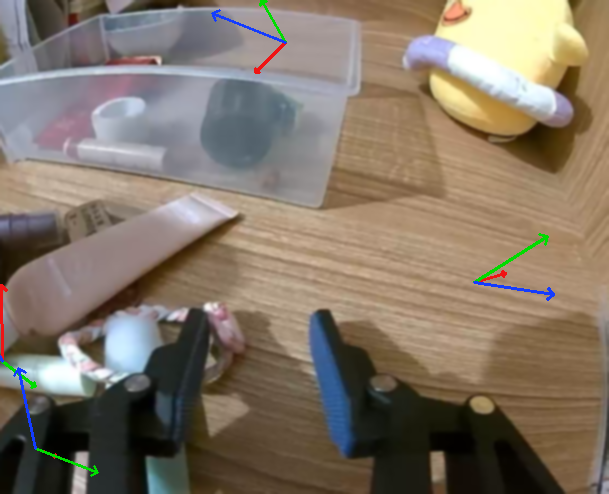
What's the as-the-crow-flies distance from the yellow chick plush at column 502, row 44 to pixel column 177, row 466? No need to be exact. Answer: 30 cm.
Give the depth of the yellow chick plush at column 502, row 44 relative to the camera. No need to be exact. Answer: 18 cm.
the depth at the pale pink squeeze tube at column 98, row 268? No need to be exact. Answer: 12 cm.
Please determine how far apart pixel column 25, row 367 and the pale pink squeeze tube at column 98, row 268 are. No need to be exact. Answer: 5 cm.
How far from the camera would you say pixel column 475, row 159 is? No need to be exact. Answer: 24 cm.
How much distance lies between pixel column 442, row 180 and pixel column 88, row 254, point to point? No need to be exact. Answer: 22 cm.
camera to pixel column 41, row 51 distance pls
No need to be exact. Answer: 18 cm.
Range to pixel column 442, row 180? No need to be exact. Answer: 22 cm.
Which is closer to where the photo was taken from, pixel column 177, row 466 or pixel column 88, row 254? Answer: Pixel column 177, row 466.
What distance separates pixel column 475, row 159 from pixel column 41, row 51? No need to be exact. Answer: 37 cm.
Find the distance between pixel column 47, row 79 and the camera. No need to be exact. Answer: 13 cm.
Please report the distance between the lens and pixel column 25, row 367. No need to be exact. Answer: 9 cm.
